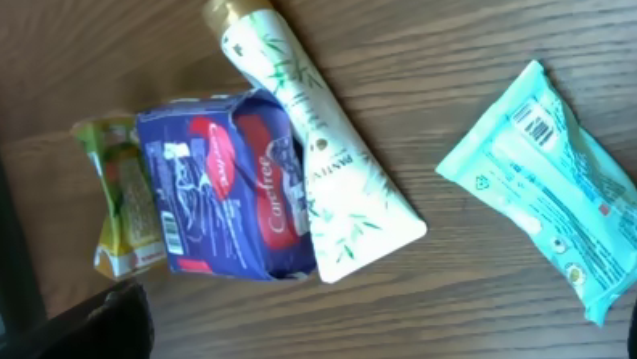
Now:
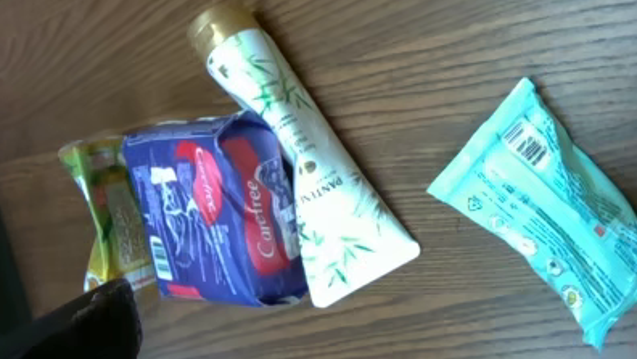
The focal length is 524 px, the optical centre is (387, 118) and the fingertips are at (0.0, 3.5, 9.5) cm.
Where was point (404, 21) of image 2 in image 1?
[416, 4]
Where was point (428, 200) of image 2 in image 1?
[436, 180]
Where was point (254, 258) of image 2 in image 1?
[265, 233]
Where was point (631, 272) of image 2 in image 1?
[633, 250]
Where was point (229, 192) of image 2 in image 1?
[241, 167]
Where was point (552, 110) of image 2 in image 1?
[560, 92]
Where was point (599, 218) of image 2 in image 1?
[604, 196]
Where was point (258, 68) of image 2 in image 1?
[271, 47]
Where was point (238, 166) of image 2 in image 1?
[251, 142]
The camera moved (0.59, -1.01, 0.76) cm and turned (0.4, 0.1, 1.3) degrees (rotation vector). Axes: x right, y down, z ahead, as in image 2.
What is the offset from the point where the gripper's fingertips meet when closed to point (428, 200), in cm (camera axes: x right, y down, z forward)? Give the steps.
In image 1: (436, 180)
Lens distortion: small
Corrected for the turn = (436, 180) rotated by (-0.4, -0.1, -1.3) degrees = (437, 183)
Shift in y = 183 - 200 = -17 px
Pixels from centre = 183 - 118 = 65 px
Depth = (focal length * move down - pixels from centre * move ahead) / shift = (524 * (-1.01) - 65 * 0.76) / (-17) = (-529.24 - 49.4) / (-17) = -578.64 / (-17) = 34.0 cm
Right of the camera = (x - centre x) * depth / focal length = (428 - 387) * 34.0 / 524 = 2.7 cm
Down from the camera = (y - centre y) * depth / focal length = (200 - 118) * 34.0 / 524 = 5.3 cm
Offset = (right, down, depth) - fingertips = (2.7, 5.3, 34.0) - (0.0, 3.5, 9.5) = (2.7, 1.8, 24.5) cm
If I closed now, would that point be between the fingertips? no
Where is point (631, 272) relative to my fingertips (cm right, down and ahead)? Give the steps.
In image 1: (633, 250)
Lens distortion: small
Corrected for the turn = (633, 250) rotated by (-0.4, -0.1, -1.3) degrees = (635, 248)
Shift in y = 248 - 272 = -24 px
Pixels from centre = 248 - 118 = 130 px
Depth = (focal length * move down - pixels from centre * move ahead) / shift = (524 * (-1.01) - 130 * 0.76) / (-24) = (-529.24 - 98.8) / (-24) = -628.04 / (-24) = 26.2 cm
Right of the camera = (x - centre x) * depth / focal length = (631 - 387) * 26.2 / 524 = 12.2 cm
Down from the camera = (y - centre y) * depth / focal length = (272 - 118) * 26.2 / 524 = 7.7 cm
Offset = (right, down, depth) - fingertips = (12.2, 7.7, 26.2) - (0.0, 3.5, 9.5) = (12.2, 4.2, 16.7) cm
If I closed now, would that point be between the fingertips? no
